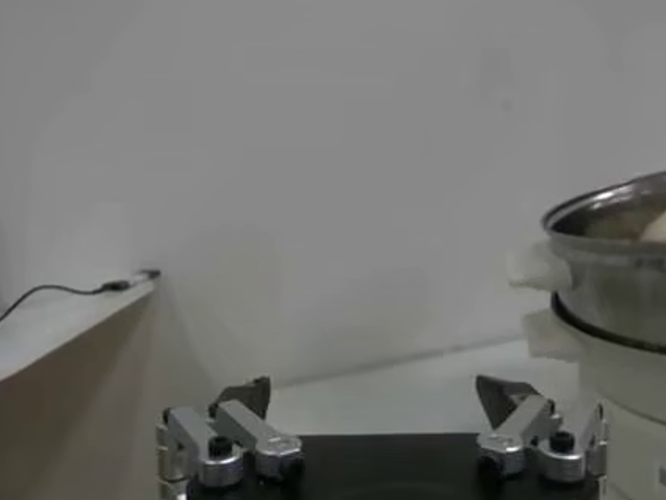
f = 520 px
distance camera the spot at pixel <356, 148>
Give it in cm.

71.3 cm

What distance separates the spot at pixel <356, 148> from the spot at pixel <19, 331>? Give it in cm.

47.5 cm

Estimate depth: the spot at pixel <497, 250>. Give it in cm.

72.3 cm

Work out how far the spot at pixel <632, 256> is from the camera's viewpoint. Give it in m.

0.311 m

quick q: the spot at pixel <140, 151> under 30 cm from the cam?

no

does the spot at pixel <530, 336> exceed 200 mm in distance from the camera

yes

